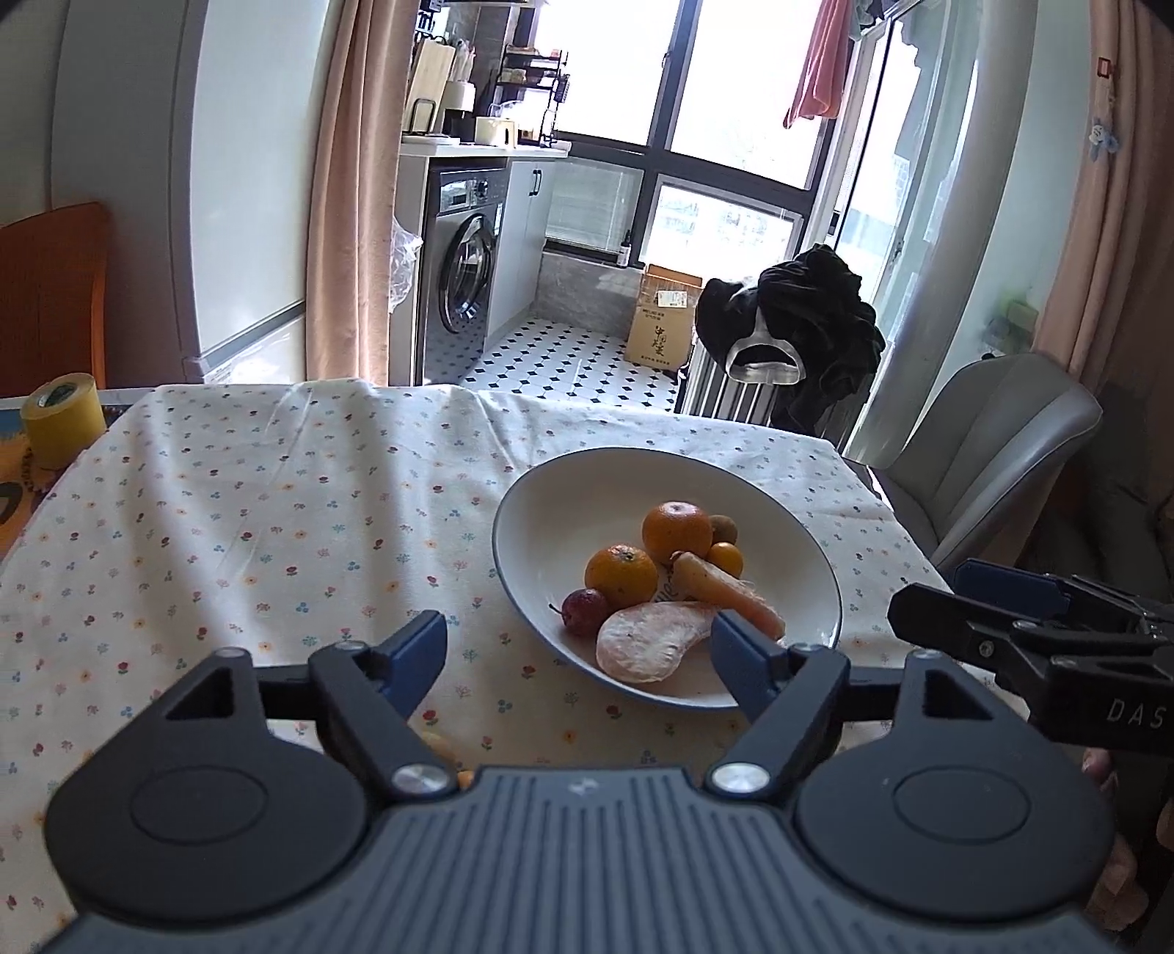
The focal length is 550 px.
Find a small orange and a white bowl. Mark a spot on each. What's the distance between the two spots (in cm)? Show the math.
Small orange: at (621, 571), depth ≈ 28.9 cm
White bowl: at (585, 501), depth ≈ 35.5 cm
Offset across the image ≈ 4.0 cm
Depth offset = 35.5 - 28.9 = 6.6 cm
Distance = √(offset across the image² + depth offset²) = √(4.0² + 6.6²) = 7.7 cm
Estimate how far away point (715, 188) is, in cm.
236.3
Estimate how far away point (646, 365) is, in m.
2.51
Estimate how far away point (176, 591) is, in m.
0.24
